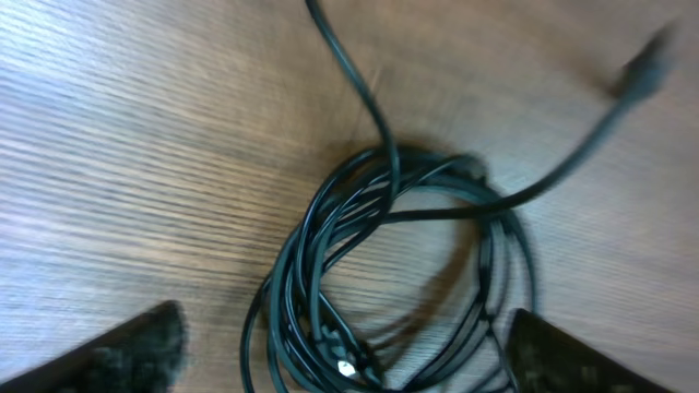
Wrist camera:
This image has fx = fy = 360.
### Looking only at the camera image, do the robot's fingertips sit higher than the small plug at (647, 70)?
No.

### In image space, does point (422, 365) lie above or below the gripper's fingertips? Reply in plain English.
In the frame, point (422, 365) is below the gripper's fingertips.

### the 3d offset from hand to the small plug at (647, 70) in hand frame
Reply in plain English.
14.7 centimeters to the right, 5.3 centimeters up and 11.2 centimeters forward to reach the small plug at (647, 70).

